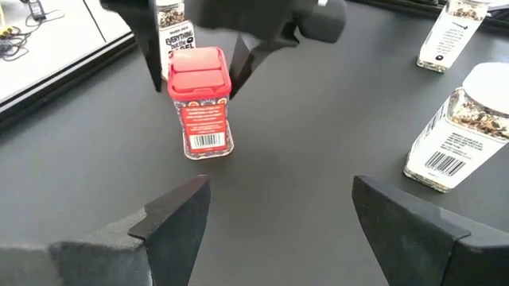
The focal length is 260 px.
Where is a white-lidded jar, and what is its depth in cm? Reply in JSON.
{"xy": [464, 13], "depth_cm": 31.3}
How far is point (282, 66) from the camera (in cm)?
36.0
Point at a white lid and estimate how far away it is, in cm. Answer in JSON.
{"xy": [487, 80], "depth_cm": 17.7}
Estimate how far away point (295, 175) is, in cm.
24.2
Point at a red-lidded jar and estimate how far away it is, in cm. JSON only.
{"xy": [199, 82], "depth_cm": 19.3}
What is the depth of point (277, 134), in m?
0.275
